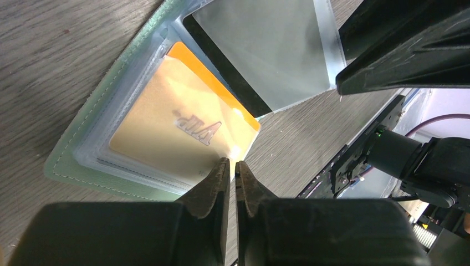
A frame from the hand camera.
(1) i need the depth for the tan-orange credit card near (188, 126)
Use cm. Reply in plain English.
Solution: It's 12.0 centimetres away.
(2) What gripper opening do I need for the tan-orange credit card near (188, 126) (cm)? Reply in plain English.
Solution: Something like 5.4 centimetres.
